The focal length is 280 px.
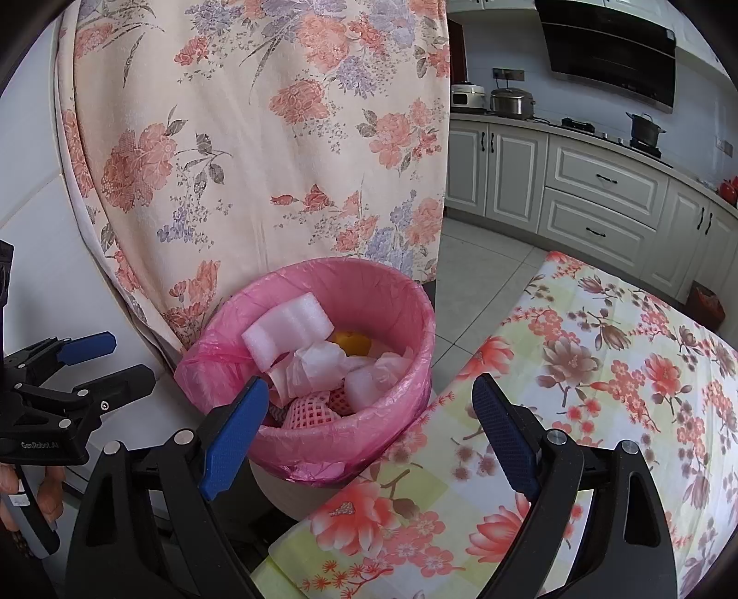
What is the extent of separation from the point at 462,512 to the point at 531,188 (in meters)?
1.717

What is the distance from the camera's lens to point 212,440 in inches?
2.74

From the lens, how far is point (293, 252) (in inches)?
17.06

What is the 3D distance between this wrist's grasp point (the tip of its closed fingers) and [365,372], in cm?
21.1

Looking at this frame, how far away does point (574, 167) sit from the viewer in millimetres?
1109

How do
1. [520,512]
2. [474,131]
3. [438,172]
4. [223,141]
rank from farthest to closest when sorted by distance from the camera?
[474,131] → [438,172] → [223,141] → [520,512]

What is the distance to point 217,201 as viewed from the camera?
31.6 cm

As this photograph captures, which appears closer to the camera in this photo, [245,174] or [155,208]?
[155,208]

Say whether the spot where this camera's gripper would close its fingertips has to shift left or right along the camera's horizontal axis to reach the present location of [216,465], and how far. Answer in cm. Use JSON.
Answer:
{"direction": "left", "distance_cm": 4.6}

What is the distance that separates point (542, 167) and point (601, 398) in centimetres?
153.6

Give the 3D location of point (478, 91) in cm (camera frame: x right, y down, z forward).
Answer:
(73.0, -145.0, 142.9)

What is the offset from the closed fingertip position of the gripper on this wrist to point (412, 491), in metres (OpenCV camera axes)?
(0.034, 0.121, 0.072)

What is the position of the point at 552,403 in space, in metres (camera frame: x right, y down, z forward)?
(0.189, 0.102, 0.238)

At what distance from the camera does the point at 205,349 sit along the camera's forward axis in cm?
25.1

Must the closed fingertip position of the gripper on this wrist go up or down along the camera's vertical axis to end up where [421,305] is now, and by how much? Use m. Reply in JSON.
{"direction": "up", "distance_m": 0.036}

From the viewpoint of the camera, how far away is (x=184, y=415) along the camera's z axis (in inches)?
13.73

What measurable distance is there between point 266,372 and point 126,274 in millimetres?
216

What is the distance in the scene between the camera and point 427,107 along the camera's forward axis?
48.0 centimetres

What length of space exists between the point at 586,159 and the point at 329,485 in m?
1.706

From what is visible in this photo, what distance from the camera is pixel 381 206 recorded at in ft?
1.698

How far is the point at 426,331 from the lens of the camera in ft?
0.779

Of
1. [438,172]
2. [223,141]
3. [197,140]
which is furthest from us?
[438,172]

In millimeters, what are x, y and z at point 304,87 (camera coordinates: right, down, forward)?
(-91, -296, 297)

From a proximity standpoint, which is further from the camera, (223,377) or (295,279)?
(295,279)

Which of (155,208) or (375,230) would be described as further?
(375,230)

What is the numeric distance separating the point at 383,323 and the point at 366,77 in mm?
407

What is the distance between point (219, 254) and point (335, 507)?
1.093ft
